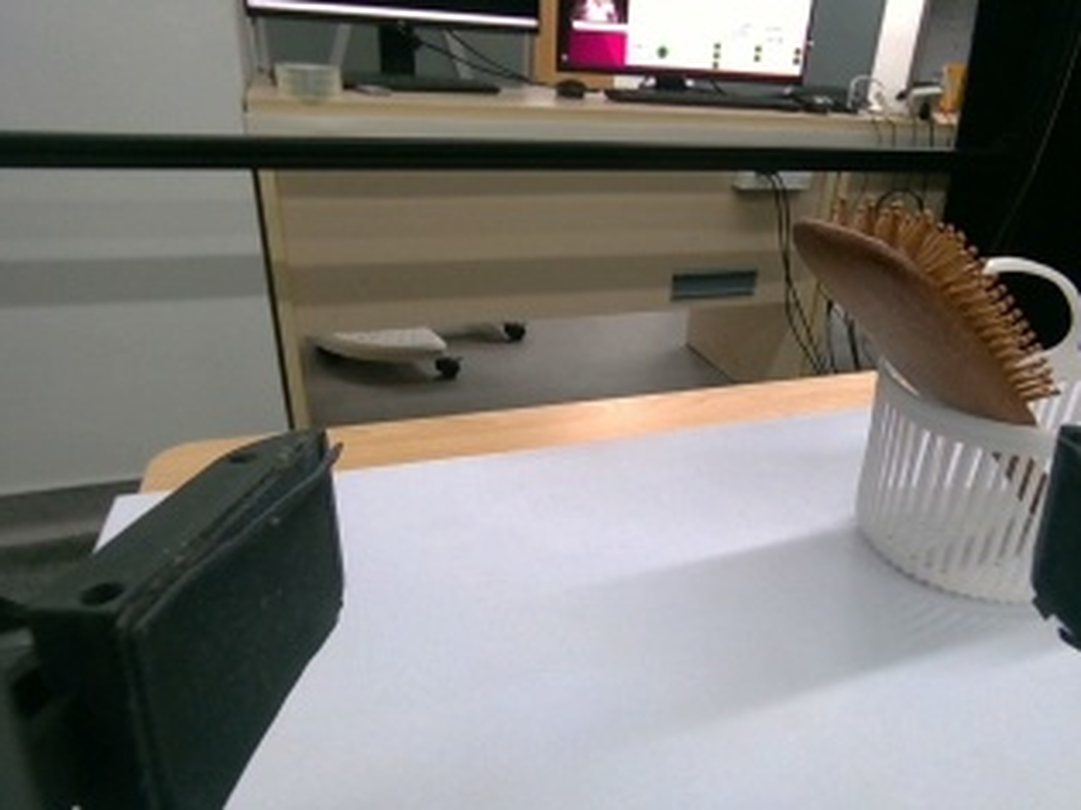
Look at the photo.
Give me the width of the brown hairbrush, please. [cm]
about 5.0 cm

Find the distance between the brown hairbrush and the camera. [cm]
about 26.0 cm

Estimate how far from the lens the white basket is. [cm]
about 32.2 cm

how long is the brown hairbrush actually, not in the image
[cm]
about 11.3 cm

